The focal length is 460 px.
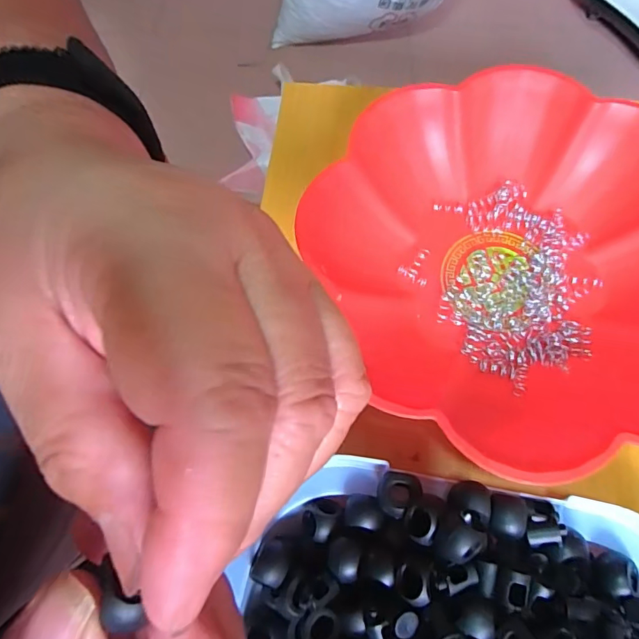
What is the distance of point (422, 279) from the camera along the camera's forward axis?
24.9cm

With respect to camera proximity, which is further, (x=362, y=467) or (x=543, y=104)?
(x=543, y=104)

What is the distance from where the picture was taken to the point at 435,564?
17.2 centimetres

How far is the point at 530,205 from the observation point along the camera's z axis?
261mm

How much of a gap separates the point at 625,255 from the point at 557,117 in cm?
8.3

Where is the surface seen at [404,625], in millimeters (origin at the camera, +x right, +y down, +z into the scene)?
(31, 109, 165)

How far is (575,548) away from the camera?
6.81 inches

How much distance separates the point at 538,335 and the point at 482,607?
12.8 cm

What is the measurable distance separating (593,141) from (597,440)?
163 millimetres

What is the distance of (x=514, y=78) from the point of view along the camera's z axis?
24.2cm

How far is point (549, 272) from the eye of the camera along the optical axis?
24.2cm

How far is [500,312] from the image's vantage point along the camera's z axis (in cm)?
23.8

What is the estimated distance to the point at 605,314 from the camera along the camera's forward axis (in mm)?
231

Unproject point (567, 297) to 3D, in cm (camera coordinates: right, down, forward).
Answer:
(13.2, -1.2, 23.6)

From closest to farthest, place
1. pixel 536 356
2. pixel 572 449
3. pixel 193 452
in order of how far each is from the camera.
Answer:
pixel 193 452, pixel 572 449, pixel 536 356

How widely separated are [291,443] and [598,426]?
15.6 centimetres

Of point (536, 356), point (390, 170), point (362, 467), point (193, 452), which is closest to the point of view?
point (193, 452)

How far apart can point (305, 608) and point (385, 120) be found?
0.231 m

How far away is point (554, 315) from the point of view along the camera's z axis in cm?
23.4

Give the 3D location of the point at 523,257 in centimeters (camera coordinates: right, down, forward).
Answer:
(11.3, -3.4, 24.7)

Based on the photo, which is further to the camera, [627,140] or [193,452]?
[627,140]

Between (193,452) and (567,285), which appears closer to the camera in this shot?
(193,452)
